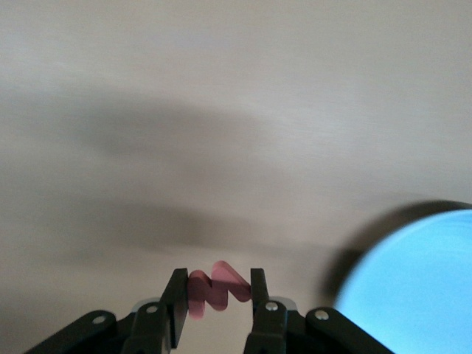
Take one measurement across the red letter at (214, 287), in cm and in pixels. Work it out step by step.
Real span ≈ 2.9 cm
Opposite edges: (188, 298), (242, 277)
Span in pixels = sqrt((242 - 188)^2 + (298 - 277)^2) = 58 px
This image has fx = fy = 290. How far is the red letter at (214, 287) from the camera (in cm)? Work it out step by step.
Distance from the camera = focal length * real span / span in pixels = 290 * 2.9 / 58 = 14.5 cm
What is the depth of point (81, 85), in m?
0.208
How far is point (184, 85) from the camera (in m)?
0.210
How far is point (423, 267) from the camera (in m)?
0.232
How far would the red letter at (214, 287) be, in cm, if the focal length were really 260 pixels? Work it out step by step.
Distance from the camera = focal length * real span / span in pixels = 260 * 2.9 / 58 = 13.0 cm
